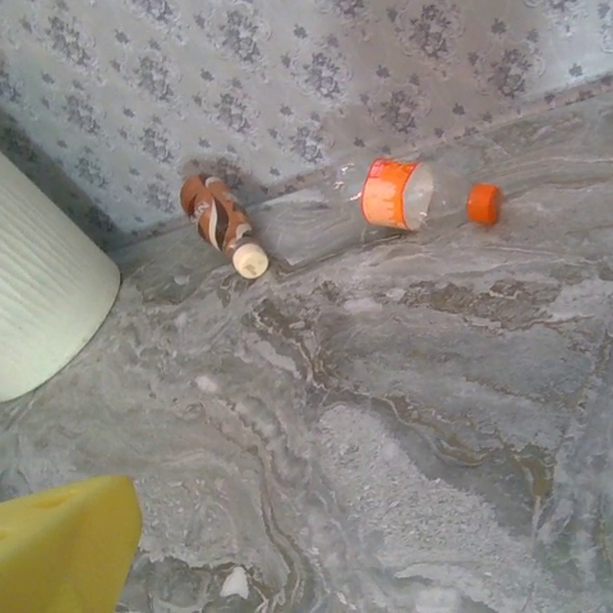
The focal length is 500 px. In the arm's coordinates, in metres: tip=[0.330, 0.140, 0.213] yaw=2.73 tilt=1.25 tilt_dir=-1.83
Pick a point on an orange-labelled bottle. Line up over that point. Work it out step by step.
Orange-labelled bottle: at (408, 194)
Where the gripper would land: below the image
Gap right in the image ≈ -0.035 m
Gap up in the image ≈ 0.313 m
Image right, in the arm's axes = (cos(yaw), sin(yaw)) = (cos(2.73), sin(2.73)) = (-0.916, 0.400)
Image up, in the arm's axes = (-sin(yaw), cos(yaw)) = (-0.400, -0.916)
Move = gap right × image right + gap up × image up = -0.035 × (-0.916, 0.400) + 0.313 × (-0.400, -0.916) = (-0.093, -0.301) m
Target = tip + move = (0.330, 0.140) + (-0.093, -0.301) = (0.237, -0.161) m
Length of the move = √((-0.093)² + (-0.301)²) = 0.315 m
Lined up to begin with (within 0.02 m)? 0.315 ≥ 0.02, so no
